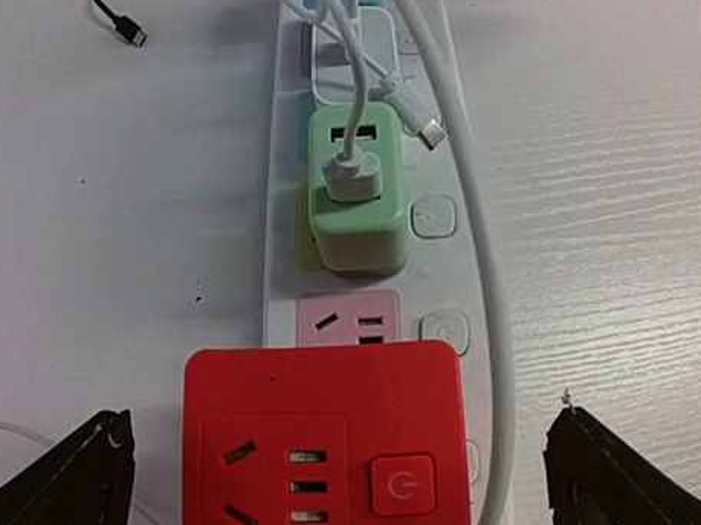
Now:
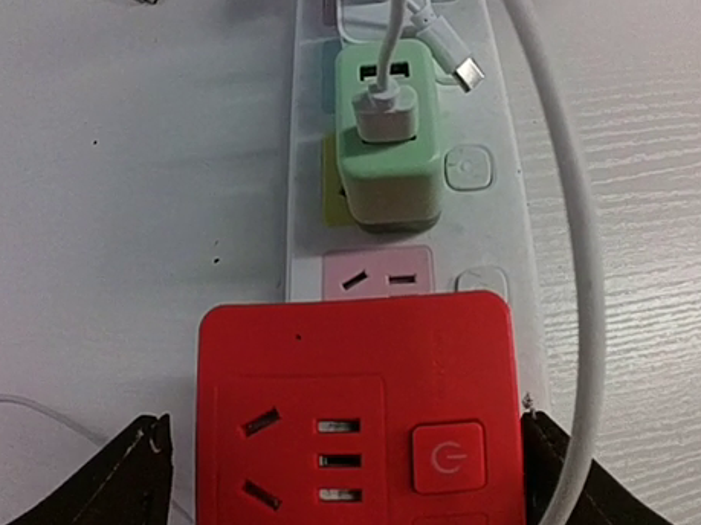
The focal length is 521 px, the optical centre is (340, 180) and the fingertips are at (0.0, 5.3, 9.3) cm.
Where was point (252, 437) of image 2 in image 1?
[232, 465]
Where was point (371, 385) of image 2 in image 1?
[336, 422]
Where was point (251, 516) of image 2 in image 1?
out of view
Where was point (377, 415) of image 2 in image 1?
[340, 448]
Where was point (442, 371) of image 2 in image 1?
[398, 407]
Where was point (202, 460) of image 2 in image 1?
[187, 485]
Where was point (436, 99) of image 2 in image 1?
[400, 161]
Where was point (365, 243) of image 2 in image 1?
[336, 287]
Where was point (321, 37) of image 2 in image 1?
[298, 89]
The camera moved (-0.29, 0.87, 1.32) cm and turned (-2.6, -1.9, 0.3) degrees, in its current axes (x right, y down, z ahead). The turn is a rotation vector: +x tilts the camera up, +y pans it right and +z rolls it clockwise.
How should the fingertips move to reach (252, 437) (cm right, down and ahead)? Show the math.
Match in image 1: (232, 465)
Lens distortion: too large to triangulate
Depth ~ 8.5 cm
Right of the camera ~ -1.6 cm
Down from the camera ~ 4.6 cm
From the fingertips = (right, down, depth) - fingertips = (-1.6, 4.6, 8.5) - (0.0, 5.3, 9.3) = (-1.6, -0.7, -0.8) cm
Would the fingertips close on that exact spot? yes
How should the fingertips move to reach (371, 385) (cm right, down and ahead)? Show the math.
Match in image 1: (336, 422)
Lens distortion: too large to triangulate
Depth ~ 8.6 cm
Right of the camera ~ 0.5 cm
Down from the camera ~ 3.6 cm
From the fingertips = (right, down, depth) - fingertips = (0.5, 3.6, 8.6) - (0.0, 5.3, 9.3) = (0.5, -1.7, -0.7) cm
Would the fingertips close on that exact spot? no
